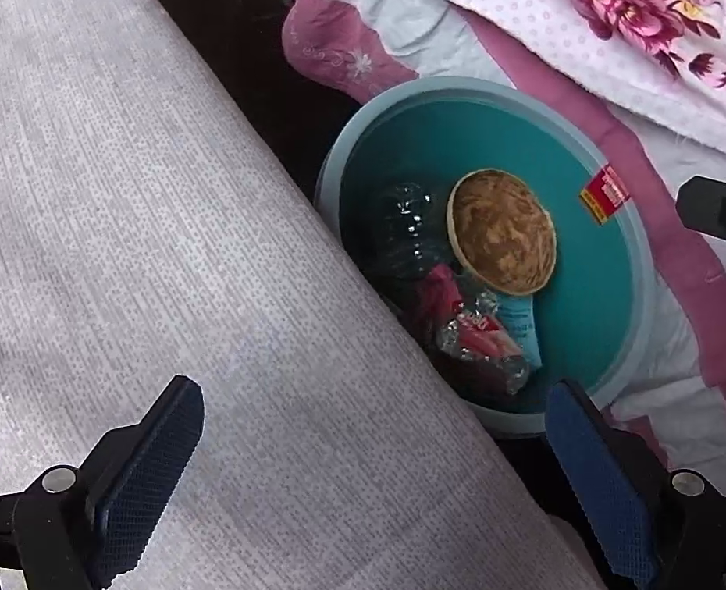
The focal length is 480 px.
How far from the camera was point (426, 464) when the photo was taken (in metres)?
0.159

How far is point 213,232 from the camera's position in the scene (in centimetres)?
16.6

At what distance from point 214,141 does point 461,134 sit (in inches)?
8.56

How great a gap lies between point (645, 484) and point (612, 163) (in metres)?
0.343

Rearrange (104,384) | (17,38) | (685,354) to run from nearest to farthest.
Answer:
(104,384)
(17,38)
(685,354)

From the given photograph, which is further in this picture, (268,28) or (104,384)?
(268,28)

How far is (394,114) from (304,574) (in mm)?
258

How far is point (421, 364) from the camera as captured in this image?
174 millimetres

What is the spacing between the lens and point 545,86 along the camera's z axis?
35.0 centimetres

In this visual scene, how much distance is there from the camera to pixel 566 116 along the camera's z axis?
348mm

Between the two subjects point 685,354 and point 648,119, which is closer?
point 648,119

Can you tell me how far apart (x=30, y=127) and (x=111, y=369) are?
0.367 ft

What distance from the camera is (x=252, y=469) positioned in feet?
0.476

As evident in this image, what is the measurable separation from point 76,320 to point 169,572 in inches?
3.51

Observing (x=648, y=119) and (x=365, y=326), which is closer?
(x=365, y=326)

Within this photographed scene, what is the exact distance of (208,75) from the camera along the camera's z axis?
0.194 metres

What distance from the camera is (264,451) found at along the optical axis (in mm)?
148

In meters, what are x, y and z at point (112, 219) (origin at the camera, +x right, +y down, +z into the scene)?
(-0.092, -0.026, 0.159)

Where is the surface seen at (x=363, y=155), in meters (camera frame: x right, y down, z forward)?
(0.000, -0.086, 0.290)

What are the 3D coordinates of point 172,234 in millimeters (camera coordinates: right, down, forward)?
(-69, -21, 163)

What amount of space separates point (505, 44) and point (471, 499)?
36.5 centimetres

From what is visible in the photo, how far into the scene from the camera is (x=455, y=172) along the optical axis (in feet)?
1.219

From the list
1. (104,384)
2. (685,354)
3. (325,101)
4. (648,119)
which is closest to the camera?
(104,384)
